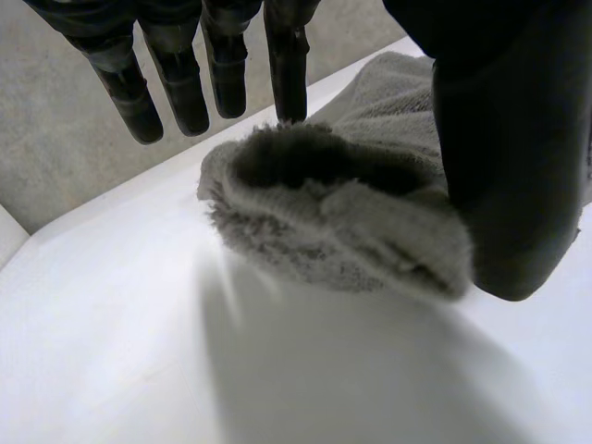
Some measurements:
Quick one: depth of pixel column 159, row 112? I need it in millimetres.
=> 625
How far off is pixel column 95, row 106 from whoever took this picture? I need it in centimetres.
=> 59.6
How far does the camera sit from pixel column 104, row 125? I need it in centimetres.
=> 61.0
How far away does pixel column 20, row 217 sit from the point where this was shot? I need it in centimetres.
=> 62.1
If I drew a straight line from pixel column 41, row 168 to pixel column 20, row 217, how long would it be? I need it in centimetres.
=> 9.6
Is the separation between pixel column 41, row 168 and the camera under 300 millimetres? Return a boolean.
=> false
